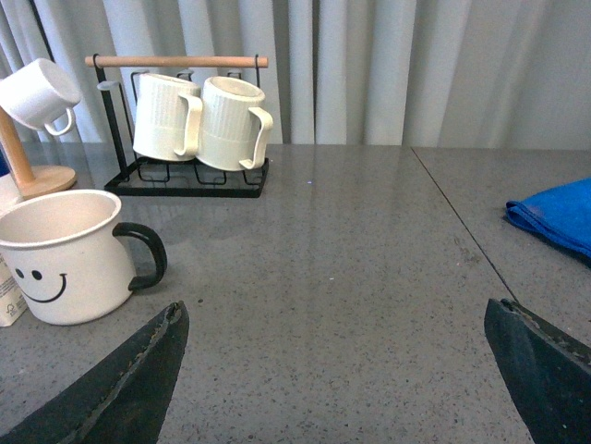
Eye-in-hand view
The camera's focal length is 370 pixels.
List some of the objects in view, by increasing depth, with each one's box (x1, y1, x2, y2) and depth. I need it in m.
- white mug: [0, 190, 167, 325]; 0.270 m
- white box: [0, 255, 28, 327]; 0.311 m
- blue cloth: [506, 179, 591, 257]; 0.427 m
- white mug: [175, 76, 272, 171]; 0.450 m
- white mug: [133, 73, 200, 162]; 0.457 m
- white mug: [0, 58, 82, 136]; 0.469 m
- wooden mug stand: [0, 106, 77, 200]; 0.553 m
- black wire mug rack: [85, 54, 269, 198]; 0.591 m

